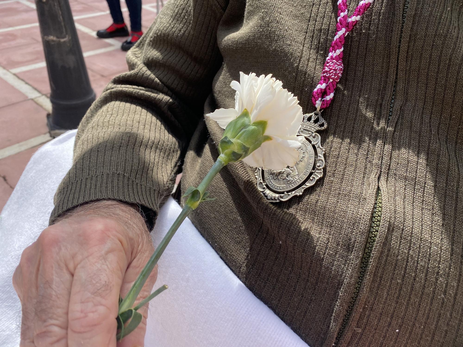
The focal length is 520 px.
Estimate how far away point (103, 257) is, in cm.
39.0
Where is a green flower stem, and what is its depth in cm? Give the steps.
Location: (169, 236)
Edges: (119, 312), (223, 156)
Size in the image = √((223 - 119)² + (312 - 156)²) = 187 px
Physical size ≈ 12.7 cm
Distance from the camera = focal length · physical size / size in the image = 520 · 12.7 / 187 = 35.3 cm
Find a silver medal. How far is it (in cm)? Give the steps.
Location: (301, 168)
Edges: (270, 201), (326, 122)
Size in the image = √((326 - 270)² + (201 - 122)²) = 97 px
Physical size ≈ 8.2 cm
Distance from the camera = focal length · physical size / size in the image = 520 · 8.2 / 97 = 44.0 cm
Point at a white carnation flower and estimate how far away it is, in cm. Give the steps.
Location: (268, 112)
Edges: (241, 72), (289, 165)
Size in the image = √((289 - 241)² + (165 - 72)²) = 105 px
Physical size ≈ 7.4 cm
Distance from the camera = focal length · physical size / size in the image = 520 · 7.4 / 105 = 36.6 cm
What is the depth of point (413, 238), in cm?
41.3
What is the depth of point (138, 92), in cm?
50.0
